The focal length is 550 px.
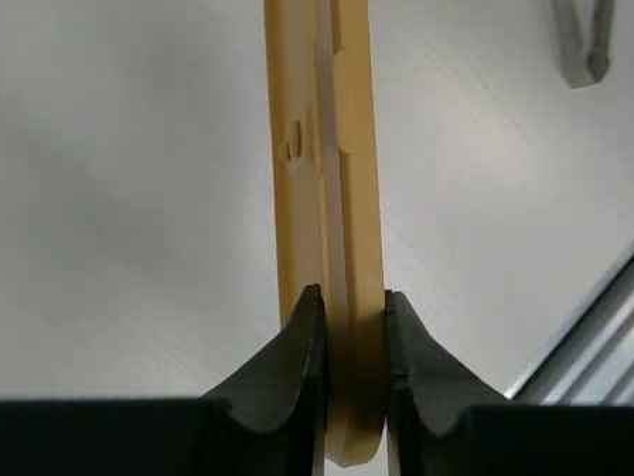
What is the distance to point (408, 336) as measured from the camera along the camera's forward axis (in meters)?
0.106

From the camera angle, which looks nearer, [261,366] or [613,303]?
[261,366]

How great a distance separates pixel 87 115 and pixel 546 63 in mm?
299

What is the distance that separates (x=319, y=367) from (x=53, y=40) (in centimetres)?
29.4

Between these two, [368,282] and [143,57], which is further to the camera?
[143,57]

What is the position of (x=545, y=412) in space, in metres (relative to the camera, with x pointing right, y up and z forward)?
(0.016, -0.012, 0.037)

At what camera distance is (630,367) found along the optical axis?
0.396 metres

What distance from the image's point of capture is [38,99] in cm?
31.6

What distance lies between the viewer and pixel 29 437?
3.4cm

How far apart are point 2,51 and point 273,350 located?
293mm

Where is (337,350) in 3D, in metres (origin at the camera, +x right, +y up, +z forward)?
(0.005, -0.025, 0.125)

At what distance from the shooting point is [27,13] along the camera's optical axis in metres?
0.313

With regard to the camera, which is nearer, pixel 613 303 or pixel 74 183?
pixel 74 183

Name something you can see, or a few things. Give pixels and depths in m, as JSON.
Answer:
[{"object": "table", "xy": [85, 169], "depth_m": 0.322}, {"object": "flat orange lid", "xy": [326, 98], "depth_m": 0.129}]

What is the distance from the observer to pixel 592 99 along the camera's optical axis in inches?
14.90

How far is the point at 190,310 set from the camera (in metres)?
0.336

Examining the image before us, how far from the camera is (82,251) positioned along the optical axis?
323 mm
